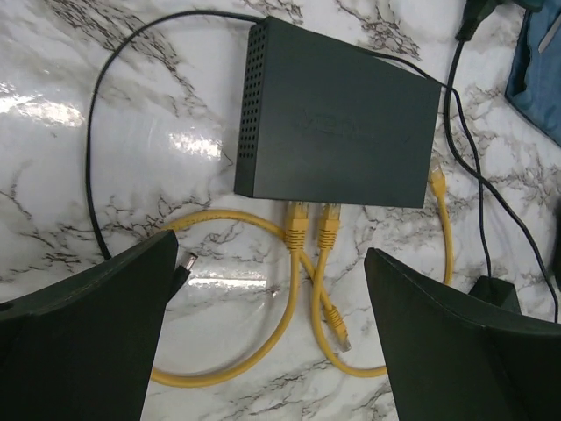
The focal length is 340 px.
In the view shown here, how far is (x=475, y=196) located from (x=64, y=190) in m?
0.372

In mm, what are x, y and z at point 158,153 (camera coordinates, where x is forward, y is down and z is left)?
(187, -34, 68)

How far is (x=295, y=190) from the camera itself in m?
0.207

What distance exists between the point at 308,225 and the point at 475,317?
17.7 centimetres

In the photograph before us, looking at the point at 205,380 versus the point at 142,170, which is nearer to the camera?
the point at 142,170

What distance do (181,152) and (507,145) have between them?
0.368 metres

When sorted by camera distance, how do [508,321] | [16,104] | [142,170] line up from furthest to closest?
[142,170] > [16,104] > [508,321]

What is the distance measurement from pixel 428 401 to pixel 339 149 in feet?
0.524

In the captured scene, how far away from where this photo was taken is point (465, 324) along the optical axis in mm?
71

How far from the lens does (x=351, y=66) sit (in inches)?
8.53

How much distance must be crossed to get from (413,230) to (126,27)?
0.270m

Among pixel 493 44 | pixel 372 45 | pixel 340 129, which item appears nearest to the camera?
pixel 340 129

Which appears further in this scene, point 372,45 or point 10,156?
point 372,45

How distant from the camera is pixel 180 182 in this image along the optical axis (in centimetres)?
19.6

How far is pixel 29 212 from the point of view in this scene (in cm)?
16.0

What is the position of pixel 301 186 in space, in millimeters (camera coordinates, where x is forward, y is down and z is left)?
(209, -17, -11)

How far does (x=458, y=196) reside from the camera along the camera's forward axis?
348 millimetres

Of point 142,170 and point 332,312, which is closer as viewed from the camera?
point 142,170

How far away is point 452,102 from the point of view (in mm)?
318

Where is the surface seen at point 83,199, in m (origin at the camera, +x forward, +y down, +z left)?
(0.171, -0.008, 0.100)

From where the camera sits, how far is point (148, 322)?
4.77 inches

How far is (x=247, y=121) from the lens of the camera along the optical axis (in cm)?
20.1

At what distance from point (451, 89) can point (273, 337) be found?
0.870 ft
